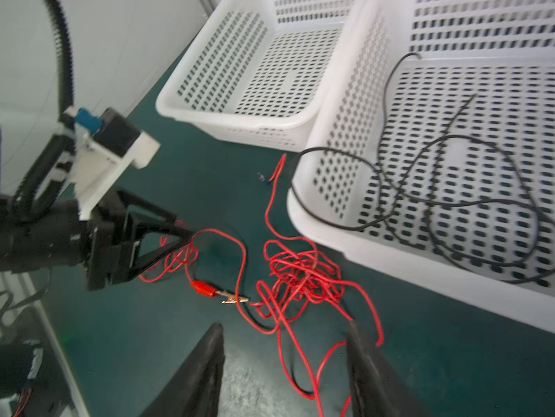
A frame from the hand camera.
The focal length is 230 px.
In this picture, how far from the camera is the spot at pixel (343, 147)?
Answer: 25.4 centimeters
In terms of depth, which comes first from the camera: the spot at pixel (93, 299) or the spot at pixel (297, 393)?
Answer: The spot at pixel (297, 393)
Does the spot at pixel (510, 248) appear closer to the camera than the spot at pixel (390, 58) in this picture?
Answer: Yep
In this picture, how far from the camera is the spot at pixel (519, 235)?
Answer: 21.6 centimeters
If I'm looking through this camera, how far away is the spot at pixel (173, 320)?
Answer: 31.9 centimeters
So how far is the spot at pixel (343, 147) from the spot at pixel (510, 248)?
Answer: 18.0 centimeters
